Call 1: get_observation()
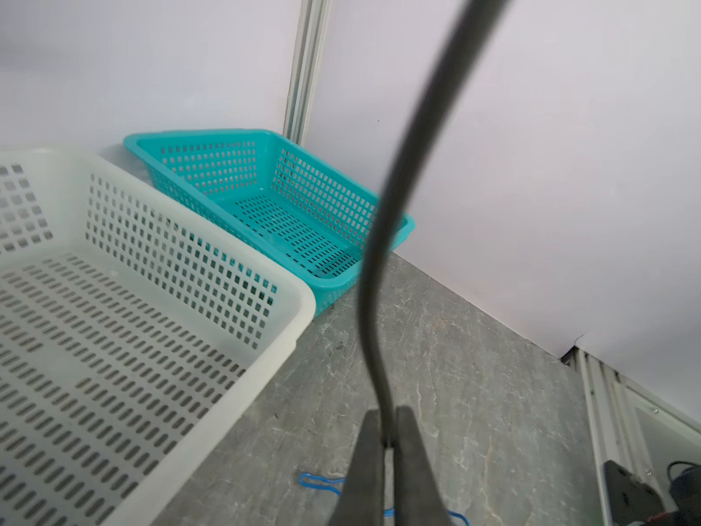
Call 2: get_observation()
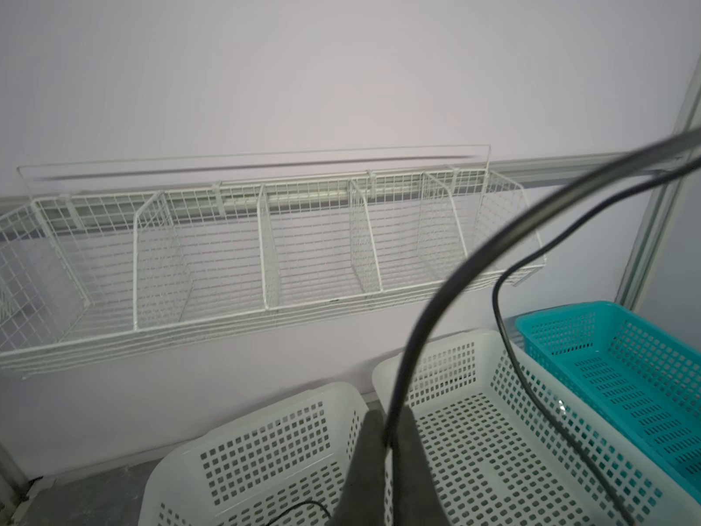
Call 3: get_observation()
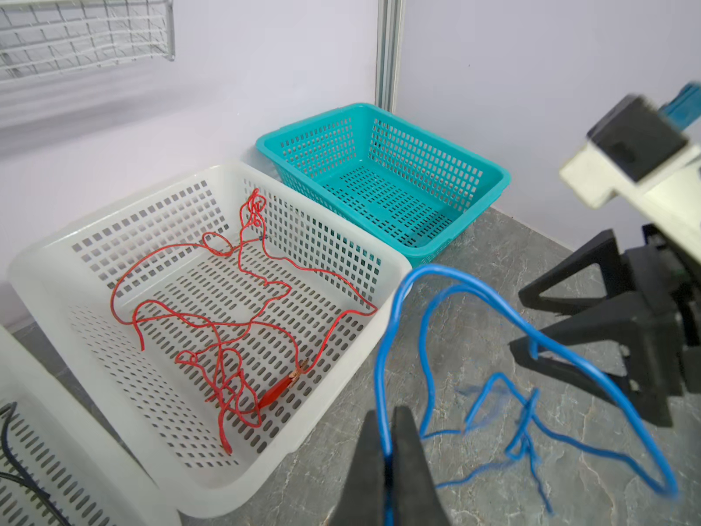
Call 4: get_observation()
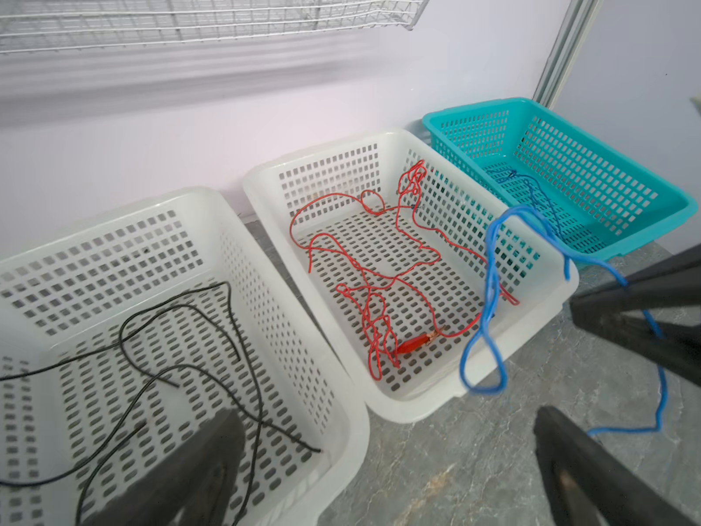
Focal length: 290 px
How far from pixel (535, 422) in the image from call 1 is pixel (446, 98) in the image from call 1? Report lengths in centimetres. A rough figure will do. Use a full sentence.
The distance separating pixel (446, 98) in the image from call 1 and pixel (535, 422) in the image from call 1 is roughly 47 cm.

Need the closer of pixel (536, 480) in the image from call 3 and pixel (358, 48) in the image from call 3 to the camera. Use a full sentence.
The nearer to the camera, of pixel (536, 480) in the image from call 3 and pixel (358, 48) in the image from call 3, is pixel (536, 480) in the image from call 3.

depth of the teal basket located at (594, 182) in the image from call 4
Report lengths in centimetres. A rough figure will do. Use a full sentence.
The teal basket located at (594, 182) in the image from call 4 lies at roughly 46 cm from the camera.

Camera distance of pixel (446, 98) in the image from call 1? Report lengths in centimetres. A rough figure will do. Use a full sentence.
The camera sees pixel (446, 98) in the image from call 1 at a depth of 4 cm.

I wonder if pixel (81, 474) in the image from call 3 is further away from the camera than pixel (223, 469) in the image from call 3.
Yes.

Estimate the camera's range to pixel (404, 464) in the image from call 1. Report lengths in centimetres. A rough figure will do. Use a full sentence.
Looking through the camera, pixel (404, 464) in the image from call 1 is about 7 cm away.

